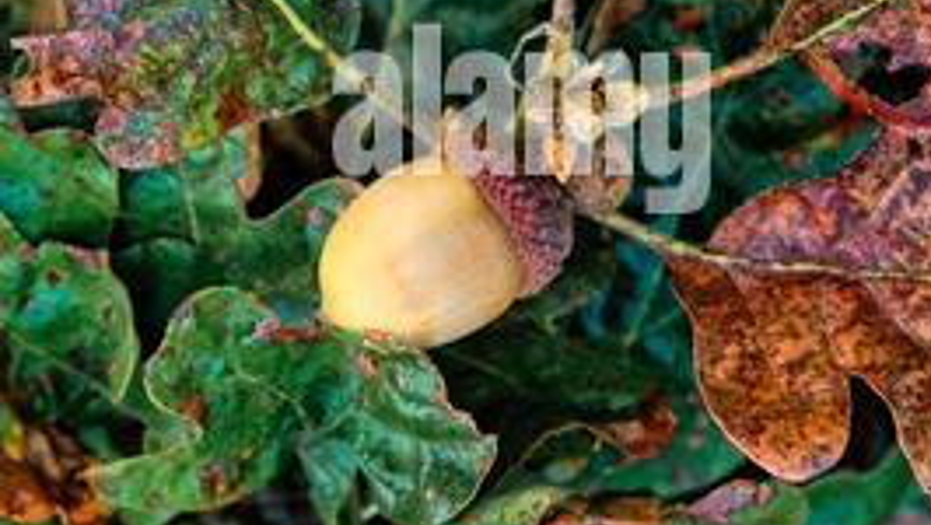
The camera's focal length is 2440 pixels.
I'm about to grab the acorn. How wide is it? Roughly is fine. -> 18 millimeters
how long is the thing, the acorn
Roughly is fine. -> 27 millimeters
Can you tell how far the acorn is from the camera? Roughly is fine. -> 247 millimeters
